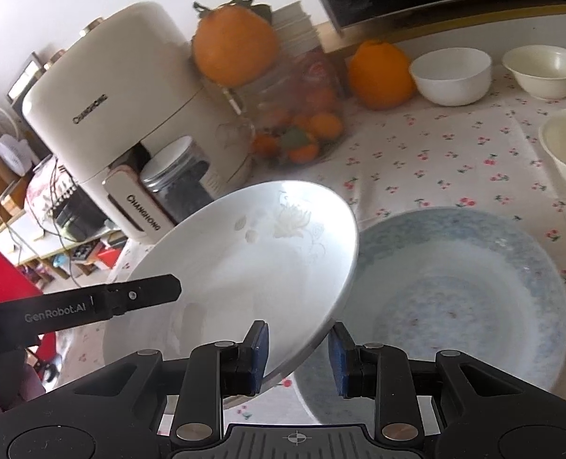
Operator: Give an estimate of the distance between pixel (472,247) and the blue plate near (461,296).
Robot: About 3.8 cm.
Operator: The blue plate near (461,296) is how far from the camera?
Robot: 20.3 cm or so.
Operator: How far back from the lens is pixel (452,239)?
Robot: It's roughly 22.9 cm from the lens.
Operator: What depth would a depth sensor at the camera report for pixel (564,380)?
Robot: 14.1 cm.
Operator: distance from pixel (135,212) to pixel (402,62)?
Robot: roughly 36.9 cm
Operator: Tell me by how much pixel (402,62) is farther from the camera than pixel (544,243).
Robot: 18.7 cm behind.
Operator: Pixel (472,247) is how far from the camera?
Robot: Around 21.8 cm.
